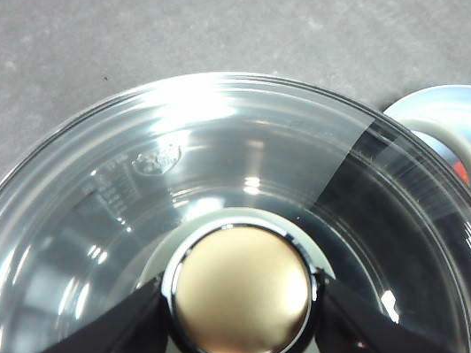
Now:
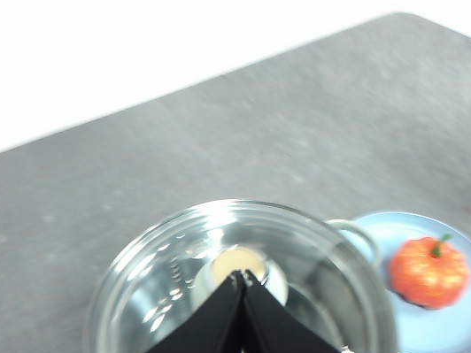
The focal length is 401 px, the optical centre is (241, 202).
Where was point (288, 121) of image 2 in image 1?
out of view
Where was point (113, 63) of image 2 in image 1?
out of view
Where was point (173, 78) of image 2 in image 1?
out of view
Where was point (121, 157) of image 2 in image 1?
out of view
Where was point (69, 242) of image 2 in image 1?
out of view
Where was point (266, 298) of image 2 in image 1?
on the gripper
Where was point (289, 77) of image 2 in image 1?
out of view
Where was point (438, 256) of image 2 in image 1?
out of view
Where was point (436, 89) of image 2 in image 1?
out of view
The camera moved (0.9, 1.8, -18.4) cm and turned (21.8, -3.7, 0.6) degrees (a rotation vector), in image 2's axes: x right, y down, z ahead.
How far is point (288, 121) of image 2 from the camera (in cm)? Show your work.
In image 1: out of view, so can't triangulate
Depth ~ 71.9 cm
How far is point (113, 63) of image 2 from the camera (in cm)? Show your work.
In image 1: out of view, so can't triangulate
Depth ~ 69.9 cm
